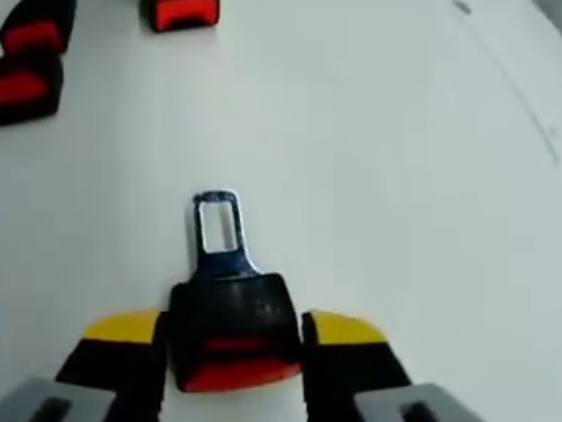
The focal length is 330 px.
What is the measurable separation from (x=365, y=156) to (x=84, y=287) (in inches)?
6.67

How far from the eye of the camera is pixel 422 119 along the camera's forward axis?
0.223 metres

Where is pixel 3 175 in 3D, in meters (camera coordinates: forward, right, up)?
(0.135, -0.152, 0.015)

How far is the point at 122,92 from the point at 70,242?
0.096 m

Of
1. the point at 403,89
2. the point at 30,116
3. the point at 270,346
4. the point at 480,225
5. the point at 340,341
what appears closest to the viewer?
the point at 340,341

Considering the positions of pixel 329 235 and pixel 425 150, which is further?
pixel 425 150

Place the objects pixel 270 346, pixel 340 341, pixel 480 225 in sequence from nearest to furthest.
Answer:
pixel 340 341 < pixel 270 346 < pixel 480 225

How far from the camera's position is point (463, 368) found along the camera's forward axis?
0.531ft

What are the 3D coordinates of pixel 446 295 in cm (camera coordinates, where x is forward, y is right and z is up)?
(17.5, 10.0, -5.2)

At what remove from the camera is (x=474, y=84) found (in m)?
0.267

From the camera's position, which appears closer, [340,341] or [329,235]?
[340,341]

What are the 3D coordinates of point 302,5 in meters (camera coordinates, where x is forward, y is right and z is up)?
(0.246, 0.026, 0.175)

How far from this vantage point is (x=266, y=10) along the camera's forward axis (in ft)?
0.761

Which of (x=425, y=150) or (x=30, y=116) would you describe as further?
(x=425, y=150)

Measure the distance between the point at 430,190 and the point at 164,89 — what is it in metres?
0.179

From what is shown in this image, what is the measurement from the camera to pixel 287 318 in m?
0.123

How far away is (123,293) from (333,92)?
17.5 cm

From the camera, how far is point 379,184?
0.190 metres

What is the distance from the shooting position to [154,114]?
17.2 centimetres

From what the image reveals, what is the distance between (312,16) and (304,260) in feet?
0.665

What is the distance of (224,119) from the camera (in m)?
0.182

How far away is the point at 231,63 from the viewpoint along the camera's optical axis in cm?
19.9

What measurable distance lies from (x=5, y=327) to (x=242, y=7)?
27.3 centimetres
